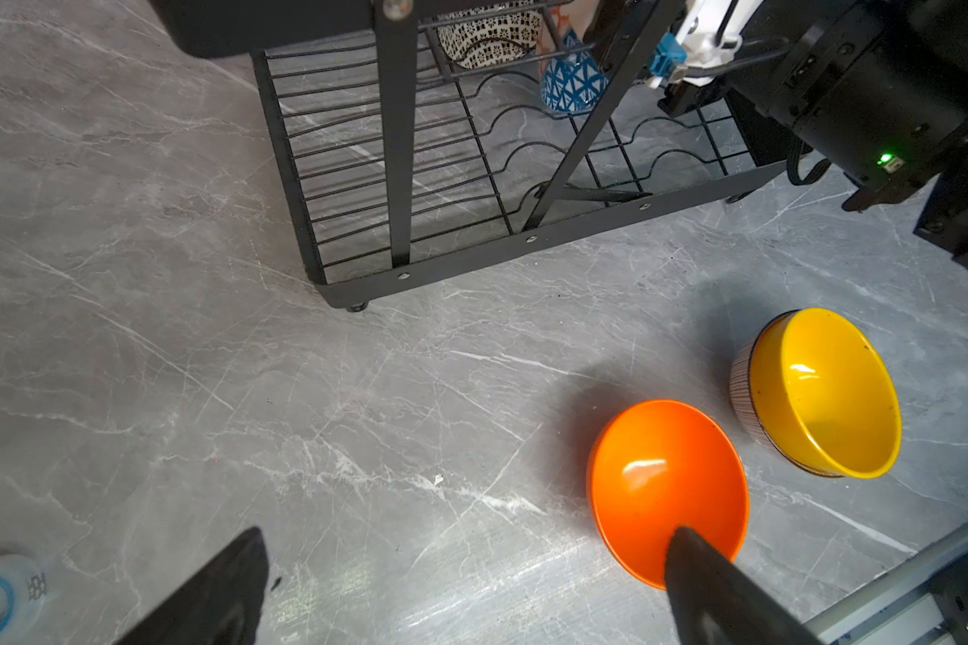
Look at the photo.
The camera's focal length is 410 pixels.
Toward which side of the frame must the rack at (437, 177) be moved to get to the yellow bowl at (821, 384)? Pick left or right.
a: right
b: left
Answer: a
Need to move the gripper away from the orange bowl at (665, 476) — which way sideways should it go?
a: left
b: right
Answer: a
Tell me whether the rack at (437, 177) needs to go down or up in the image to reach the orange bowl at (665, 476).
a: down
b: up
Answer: a
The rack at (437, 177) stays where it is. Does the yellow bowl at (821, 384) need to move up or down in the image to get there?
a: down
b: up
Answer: b
